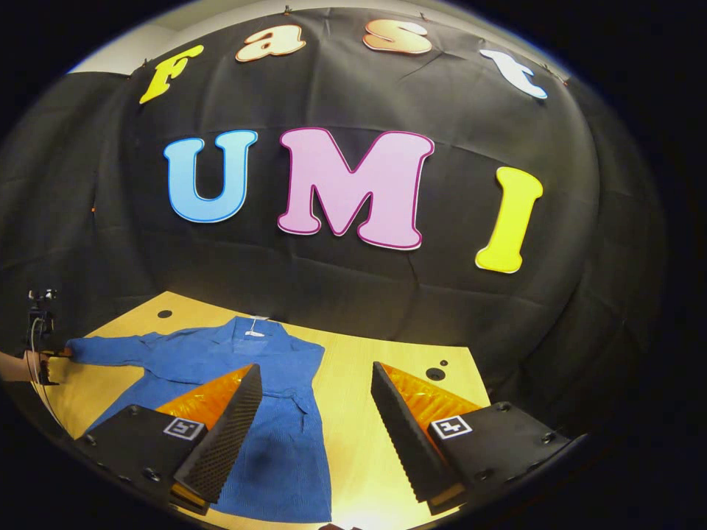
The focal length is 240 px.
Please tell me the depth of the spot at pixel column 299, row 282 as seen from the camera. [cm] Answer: The camera is 65.6 cm from the spot at pixel column 299, row 282.
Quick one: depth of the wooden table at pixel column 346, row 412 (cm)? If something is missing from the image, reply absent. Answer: Roughly 39.7 cm.
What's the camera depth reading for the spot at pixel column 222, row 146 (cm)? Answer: Its depth is about 52.0 cm.
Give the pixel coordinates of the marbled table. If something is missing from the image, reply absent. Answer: absent
